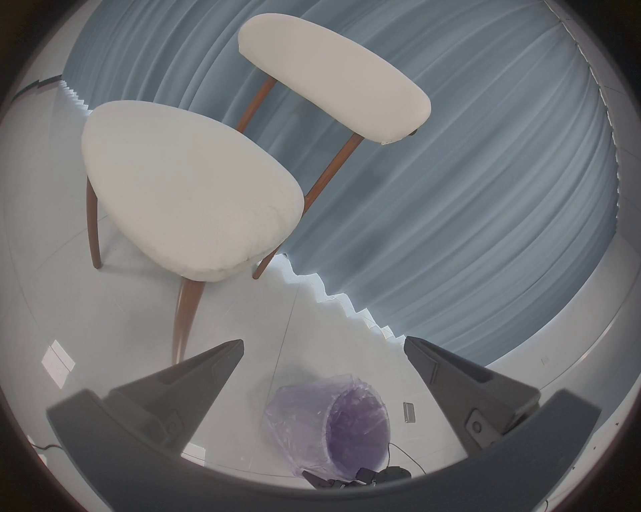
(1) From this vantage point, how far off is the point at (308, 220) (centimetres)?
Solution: The depth is 73.1 cm.
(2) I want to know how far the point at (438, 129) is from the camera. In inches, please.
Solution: It's roughly 15.9 in from the lens.
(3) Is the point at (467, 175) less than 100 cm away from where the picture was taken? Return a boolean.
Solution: true
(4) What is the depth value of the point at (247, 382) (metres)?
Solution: Around 0.407 m.
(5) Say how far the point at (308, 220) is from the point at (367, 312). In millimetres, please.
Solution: Looks like 673 mm.
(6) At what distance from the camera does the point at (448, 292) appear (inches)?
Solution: The depth is 32.4 in.
